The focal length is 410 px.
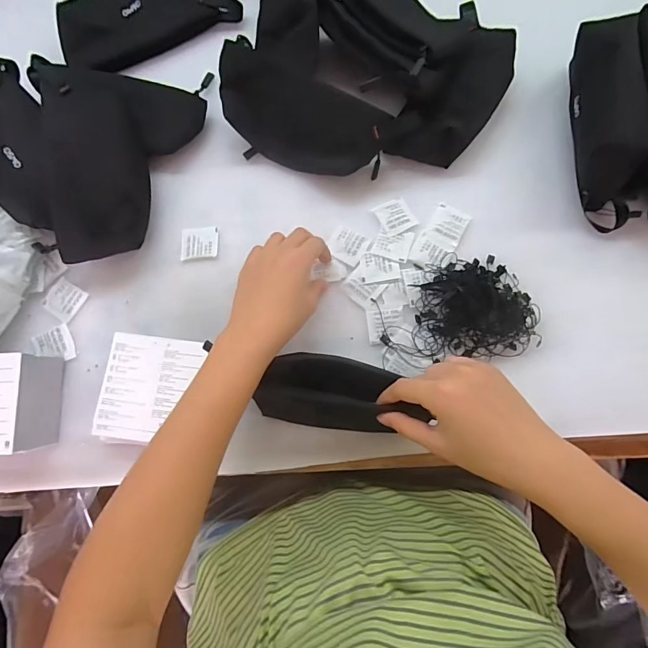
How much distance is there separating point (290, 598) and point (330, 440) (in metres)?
0.139

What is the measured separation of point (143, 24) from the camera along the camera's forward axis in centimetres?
50.9

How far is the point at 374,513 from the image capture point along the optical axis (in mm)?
392

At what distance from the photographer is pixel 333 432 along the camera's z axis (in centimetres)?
42.0

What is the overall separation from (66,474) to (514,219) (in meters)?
0.557

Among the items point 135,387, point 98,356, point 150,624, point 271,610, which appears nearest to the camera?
point 150,624

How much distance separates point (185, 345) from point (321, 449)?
17.2 centimetres

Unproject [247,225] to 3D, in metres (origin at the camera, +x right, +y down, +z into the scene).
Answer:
(-0.087, -0.111, 0.465)

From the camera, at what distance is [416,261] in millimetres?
447

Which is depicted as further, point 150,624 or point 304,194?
point 304,194

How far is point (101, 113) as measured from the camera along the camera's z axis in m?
0.445

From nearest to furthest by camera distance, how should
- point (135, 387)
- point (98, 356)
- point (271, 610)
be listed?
point (271, 610) → point (135, 387) → point (98, 356)

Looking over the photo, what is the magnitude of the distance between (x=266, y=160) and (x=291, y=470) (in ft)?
1.140

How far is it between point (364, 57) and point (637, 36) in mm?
266

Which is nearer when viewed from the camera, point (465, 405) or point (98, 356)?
point (465, 405)

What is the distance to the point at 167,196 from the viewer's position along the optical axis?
46.3 cm

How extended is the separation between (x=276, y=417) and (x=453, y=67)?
1.344ft

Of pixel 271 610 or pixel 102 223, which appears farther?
pixel 102 223

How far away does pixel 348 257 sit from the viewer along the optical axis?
1.479 feet

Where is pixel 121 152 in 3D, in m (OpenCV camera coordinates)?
(-0.222, -0.188, 0.451)

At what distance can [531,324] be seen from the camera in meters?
0.411

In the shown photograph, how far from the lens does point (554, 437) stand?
289 mm

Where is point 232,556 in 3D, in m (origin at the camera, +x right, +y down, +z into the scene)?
(-0.095, 0.241, 0.425)
